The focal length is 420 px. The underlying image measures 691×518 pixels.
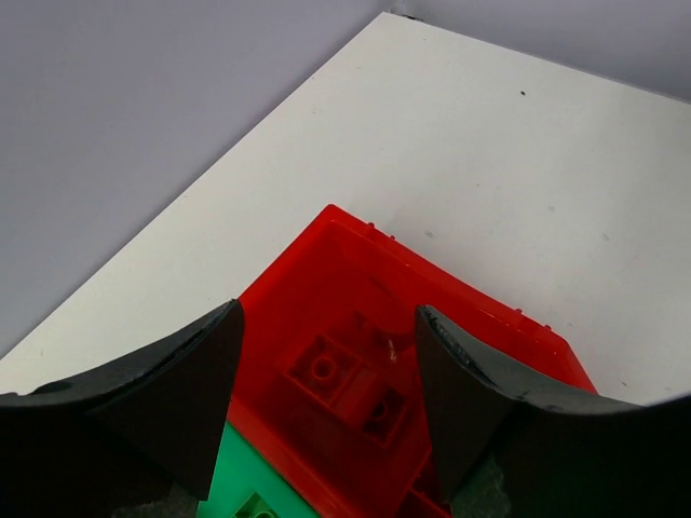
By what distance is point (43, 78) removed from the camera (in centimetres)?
25.4

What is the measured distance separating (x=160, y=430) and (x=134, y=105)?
0.945ft

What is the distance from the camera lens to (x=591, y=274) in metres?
0.27

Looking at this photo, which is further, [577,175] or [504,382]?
[577,175]

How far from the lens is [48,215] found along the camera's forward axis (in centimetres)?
29.6

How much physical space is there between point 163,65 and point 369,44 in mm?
216

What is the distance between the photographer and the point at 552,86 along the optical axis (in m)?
0.36

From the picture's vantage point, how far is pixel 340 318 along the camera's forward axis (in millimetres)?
259

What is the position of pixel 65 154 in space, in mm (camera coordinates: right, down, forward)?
(-190, -73, 285)

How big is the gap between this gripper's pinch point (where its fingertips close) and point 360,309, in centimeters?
10.7

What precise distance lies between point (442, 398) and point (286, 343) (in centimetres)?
14.9

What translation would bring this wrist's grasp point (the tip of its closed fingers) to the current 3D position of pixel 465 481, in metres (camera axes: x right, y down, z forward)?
(0.031, 0.028, -0.063)

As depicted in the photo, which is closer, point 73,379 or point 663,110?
point 73,379

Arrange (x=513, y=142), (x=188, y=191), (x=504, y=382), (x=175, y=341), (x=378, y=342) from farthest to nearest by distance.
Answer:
(x=188, y=191)
(x=513, y=142)
(x=378, y=342)
(x=175, y=341)
(x=504, y=382)

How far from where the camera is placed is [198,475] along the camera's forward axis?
107 millimetres

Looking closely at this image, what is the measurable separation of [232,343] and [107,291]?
252 mm

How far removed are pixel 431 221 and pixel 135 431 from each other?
0.27 meters

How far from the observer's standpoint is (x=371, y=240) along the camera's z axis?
224 millimetres

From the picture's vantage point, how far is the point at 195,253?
339 millimetres

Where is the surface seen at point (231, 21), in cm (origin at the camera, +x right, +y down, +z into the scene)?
(-8.8, -18.9, 32.9)

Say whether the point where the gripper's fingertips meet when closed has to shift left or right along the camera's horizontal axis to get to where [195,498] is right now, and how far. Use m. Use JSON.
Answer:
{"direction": "left", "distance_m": 0.031}

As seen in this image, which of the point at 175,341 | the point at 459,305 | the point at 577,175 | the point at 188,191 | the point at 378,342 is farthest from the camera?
the point at 188,191

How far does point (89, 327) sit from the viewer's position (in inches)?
12.67

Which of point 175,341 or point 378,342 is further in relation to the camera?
point 378,342

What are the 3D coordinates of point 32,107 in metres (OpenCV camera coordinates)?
(-0.192, -0.095, 0.257)

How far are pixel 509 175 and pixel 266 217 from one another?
0.636ft

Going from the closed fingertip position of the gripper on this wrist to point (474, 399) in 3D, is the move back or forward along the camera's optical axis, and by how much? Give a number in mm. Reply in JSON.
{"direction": "back", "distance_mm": 68}
